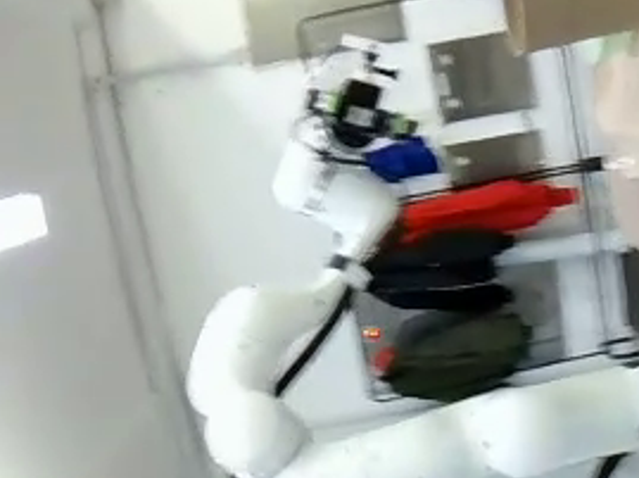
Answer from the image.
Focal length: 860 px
[request] distance from camera to the spot at (43, 196)? Tell me briefly.
[reply] That's 344 cm.
[request] I want to know how far the spot at (409, 398) is from the camera. Tell me briefly.
[reply] Looks like 434 cm.
[request] Is the spot at (176, 219) more distant from the camera than 300 cm?
[reply] yes
[request] Straight-line distance, the spot at (409, 398) to the spot at (74, 224)? Tell me briefly.
[reply] Straight line: 189 cm.
[request] How far would I have to move to get from the spot at (43, 196) to the spot at (172, 348) in a straight line? Tell me briefly.
[reply] Estimated: 140 cm.
[request] distance the spot at (191, 77) and the spot at (176, 219)
Tell me briefly.
[reply] Somewhere around 73 cm.
[request] How far does the camera sit from the spot at (490, 108)? Tell me briefly.
[reply] The camera is 423 cm from the spot at (490, 108).
[request] What's the distance to the spot at (74, 224) from the camera position? Tell me briefly.
[reply] About 369 cm.
